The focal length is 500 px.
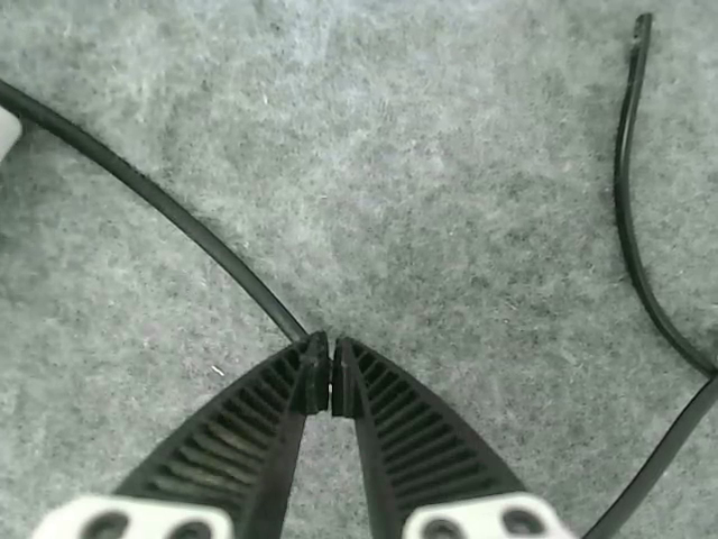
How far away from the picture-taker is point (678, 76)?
0.493 feet

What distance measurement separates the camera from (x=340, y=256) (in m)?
0.15

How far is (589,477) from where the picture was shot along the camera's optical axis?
0.526 feet

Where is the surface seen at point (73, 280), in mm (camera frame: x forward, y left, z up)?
(149, 87, -3)

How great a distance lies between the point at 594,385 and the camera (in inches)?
6.20

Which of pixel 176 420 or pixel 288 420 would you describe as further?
pixel 176 420

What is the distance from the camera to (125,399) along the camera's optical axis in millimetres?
152

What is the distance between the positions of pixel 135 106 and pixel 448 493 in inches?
5.16

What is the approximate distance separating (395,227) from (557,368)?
6.6cm

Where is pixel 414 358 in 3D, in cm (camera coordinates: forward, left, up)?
(15.5, -1.4, -2.7)

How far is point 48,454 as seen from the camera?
0.501ft

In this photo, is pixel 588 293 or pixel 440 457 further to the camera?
pixel 588 293

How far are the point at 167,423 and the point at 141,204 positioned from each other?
6.6 centimetres

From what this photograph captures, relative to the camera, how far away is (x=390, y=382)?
0.12m

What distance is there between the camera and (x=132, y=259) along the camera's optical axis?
14.9cm

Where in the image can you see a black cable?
[168,208]

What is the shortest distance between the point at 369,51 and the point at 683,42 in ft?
0.30

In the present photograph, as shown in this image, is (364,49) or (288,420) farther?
(364,49)
